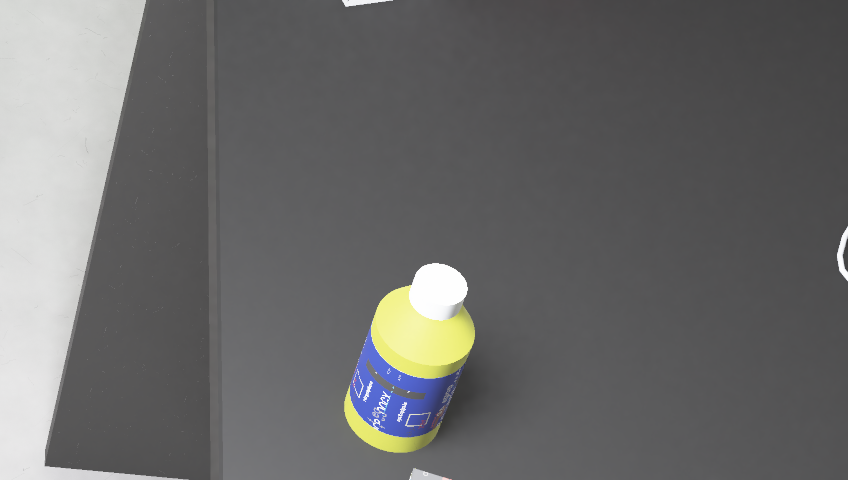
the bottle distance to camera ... 1.45 m.
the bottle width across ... 0.06 m.
